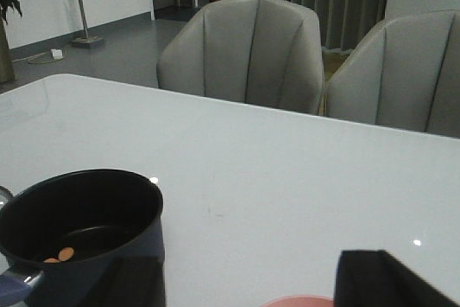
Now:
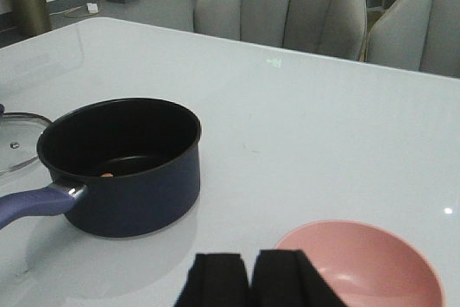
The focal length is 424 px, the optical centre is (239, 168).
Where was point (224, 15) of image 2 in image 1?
[188, 68]
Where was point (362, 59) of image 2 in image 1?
[321, 112]
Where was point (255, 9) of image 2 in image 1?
[218, 62]
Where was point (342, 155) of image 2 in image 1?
[305, 215]
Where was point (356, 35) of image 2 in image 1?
[314, 88]
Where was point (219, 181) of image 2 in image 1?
[184, 249]
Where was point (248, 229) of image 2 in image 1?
[214, 303]
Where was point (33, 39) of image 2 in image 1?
out of view
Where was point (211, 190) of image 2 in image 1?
[176, 260]
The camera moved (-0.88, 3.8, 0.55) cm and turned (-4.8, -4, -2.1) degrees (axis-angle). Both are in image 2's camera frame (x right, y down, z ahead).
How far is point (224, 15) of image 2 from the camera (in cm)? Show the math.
Match in image 1: (188, 68)
Lens distortion: small
With the camera's turn undone = (188, 68) rotated by (4.8, 4, 2.1) degrees = (221, 29)
Shift in y = 29 - 15 = 14 px
Pixels from centre = 29 - 168 = -139 px
Depth = (focal length * move down - pixels from centre * move ahead) / shift = (424 * 3.8 - (-139) * 0.55) / 14 = (1611.2 - (-76.45)) / 14 = 1687.65 / 14 = 120.5 cm
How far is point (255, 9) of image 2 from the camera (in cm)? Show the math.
Match in image 1: (218, 62)
Lens distortion: small
With the camera's turn undone = (218, 62) rotated by (4.8, 4, 2.1) degrees = (252, 23)
Shift in y = 23 - 9 = 14 px
Pixels from centre = 23 - 168 = -145 px
Depth = (focal length * move down - pixels from centre * move ahead) / shift = (424 * 3.8 - (-145) * 0.55) / 14 = (1611.2 - (-79.75)) / 14 = 1690.95 / 14 = 120.8 cm
